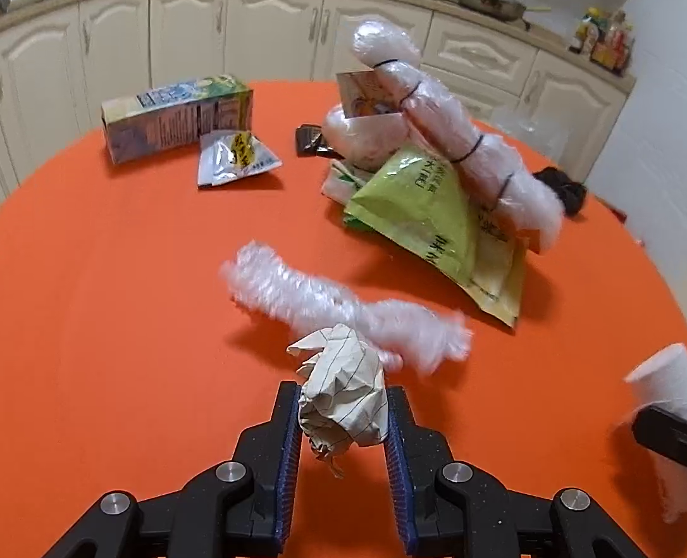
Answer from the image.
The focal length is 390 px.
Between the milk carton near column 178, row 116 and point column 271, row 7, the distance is 144.8 centimeters.
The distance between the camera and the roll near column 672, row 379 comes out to 14.1 centimeters.
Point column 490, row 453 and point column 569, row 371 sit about 8.8 centimeters from each other.
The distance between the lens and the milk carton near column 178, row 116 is 32.7 centimeters.
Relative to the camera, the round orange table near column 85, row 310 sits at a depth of 20.7 centimeters.
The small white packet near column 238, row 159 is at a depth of 32.3 centimeters.
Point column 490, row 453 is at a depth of 18.2 centimeters.
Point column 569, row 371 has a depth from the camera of 22.7 centimeters.
